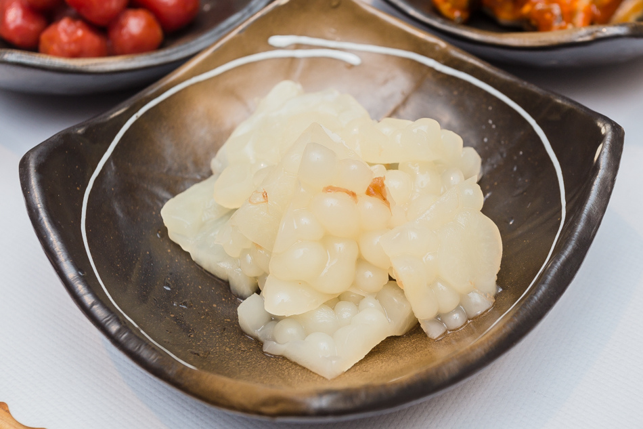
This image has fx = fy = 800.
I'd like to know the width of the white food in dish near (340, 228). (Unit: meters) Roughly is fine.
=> 0.08 meters
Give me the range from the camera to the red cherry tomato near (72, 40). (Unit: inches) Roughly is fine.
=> 10 inches
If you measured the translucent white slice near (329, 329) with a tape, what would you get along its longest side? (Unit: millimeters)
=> 39 millimeters
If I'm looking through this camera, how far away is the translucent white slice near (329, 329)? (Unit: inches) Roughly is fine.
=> 7 inches
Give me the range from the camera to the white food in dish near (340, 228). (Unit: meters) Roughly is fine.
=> 0.18 meters
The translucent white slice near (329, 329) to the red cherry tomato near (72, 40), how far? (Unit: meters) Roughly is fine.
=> 0.13 meters
